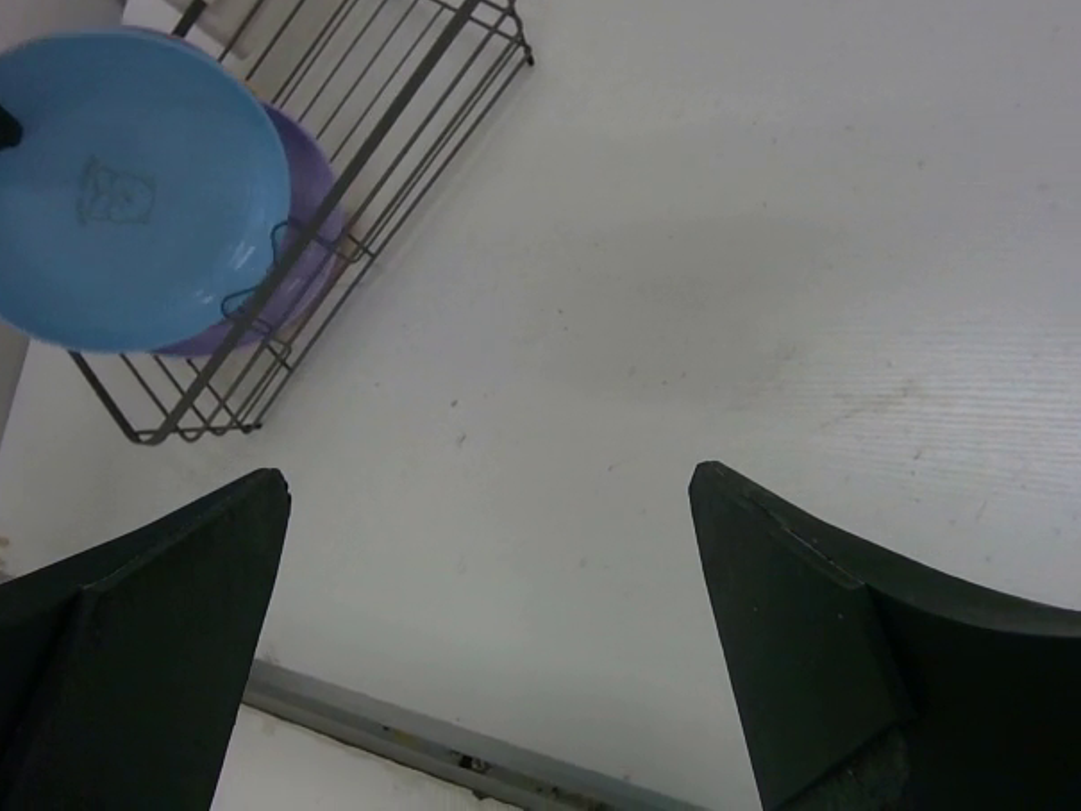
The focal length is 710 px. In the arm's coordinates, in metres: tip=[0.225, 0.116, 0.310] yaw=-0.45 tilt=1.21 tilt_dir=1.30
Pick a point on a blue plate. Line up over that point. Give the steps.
Blue plate: pixel (109, 231)
Where the gripper would land: (722, 557)
Gap right in the image ≈ -0.314 m
Gap up in the image ≈ 0.193 m
Image right, in the arm's axes = (cos(yaw), sin(yaw)) = (cos(-0.45), sin(-0.45)) = (0.900, -0.435)
Image up, in the arm's axes = (-sin(yaw), cos(yaw)) = (0.435, 0.900)
Move = gap right * image right + gap up * image up = -0.314 * (0.900, -0.435) + 0.193 * (0.435, 0.900) = (-0.199, 0.310) m
Goal = tip + move = (0.225, 0.116) + (-0.199, 0.310) = (0.026, 0.426) m
Distance to move = sqrt((-0.199)^2 + 0.310^2) = 0.368 m
Lined up to begin with (within 0.02 m)? 0.368 >= 0.02, so no
